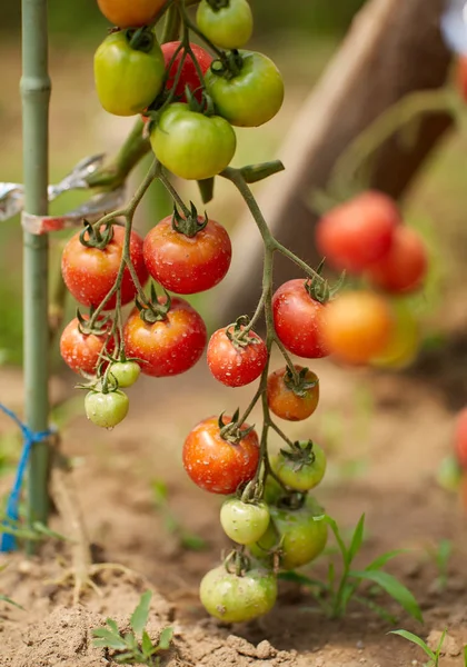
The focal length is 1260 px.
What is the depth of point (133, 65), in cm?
55.5
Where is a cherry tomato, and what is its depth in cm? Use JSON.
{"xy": [187, 257], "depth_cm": 57.7}
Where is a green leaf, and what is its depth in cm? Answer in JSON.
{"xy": [393, 590], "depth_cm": 69.1}
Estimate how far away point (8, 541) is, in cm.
76.6
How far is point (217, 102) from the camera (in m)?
0.570
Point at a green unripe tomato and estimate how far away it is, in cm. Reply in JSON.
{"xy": [128, 75], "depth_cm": 55.6}
